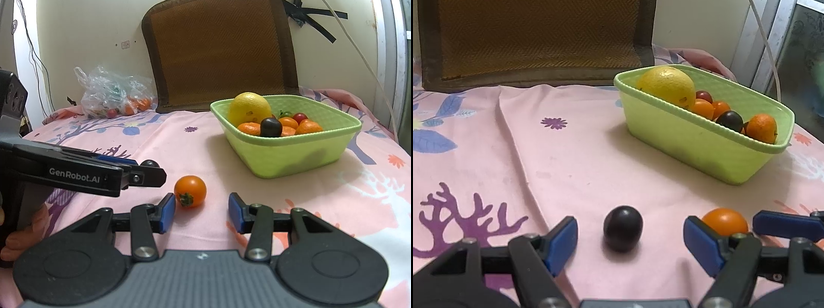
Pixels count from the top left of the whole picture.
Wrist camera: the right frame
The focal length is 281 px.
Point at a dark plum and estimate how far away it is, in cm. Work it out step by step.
Location: (623, 228)
Opposite edges: (603, 230), (642, 230)
Apparent span = 642 - 603 = 39 px
Real span: about 2.2 cm
Distance from the camera = focal length * real span / apparent span = 281 * 2.2 / 39 = 15.9 cm
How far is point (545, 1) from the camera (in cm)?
34.4
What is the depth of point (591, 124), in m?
0.276
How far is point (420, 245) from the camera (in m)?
0.120
